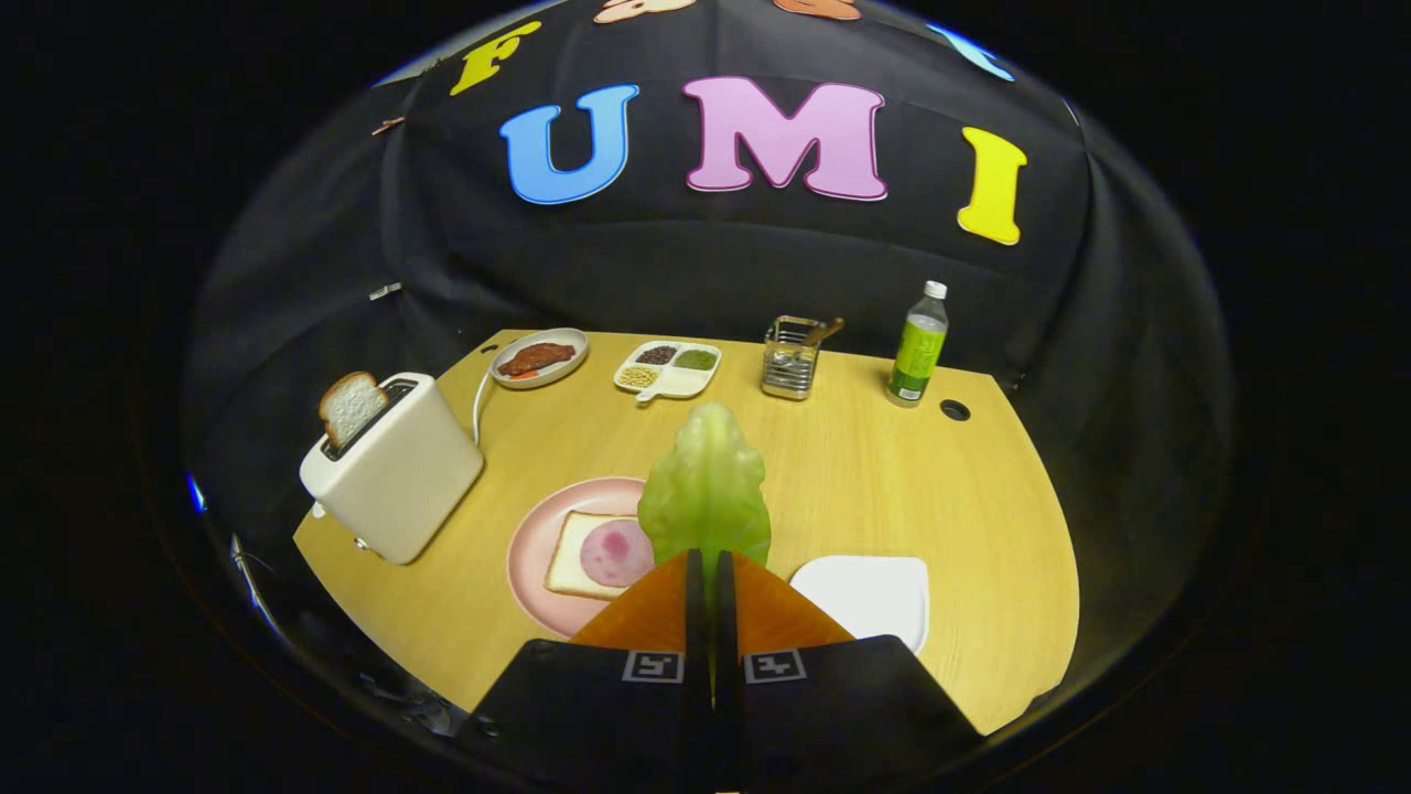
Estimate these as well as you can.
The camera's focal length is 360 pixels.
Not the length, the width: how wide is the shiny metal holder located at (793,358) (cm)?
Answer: 7.8 cm or so.
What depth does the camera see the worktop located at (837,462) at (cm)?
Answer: The camera is 42.6 cm from the worktop located at (837,462).
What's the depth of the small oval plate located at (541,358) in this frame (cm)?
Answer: Somewhere near 66.4 cm.
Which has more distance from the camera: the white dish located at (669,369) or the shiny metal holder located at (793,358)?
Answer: the white dish
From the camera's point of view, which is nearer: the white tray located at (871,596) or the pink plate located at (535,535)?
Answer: The closer one is the white tray.
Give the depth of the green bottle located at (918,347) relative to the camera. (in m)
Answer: About 0.445 m.
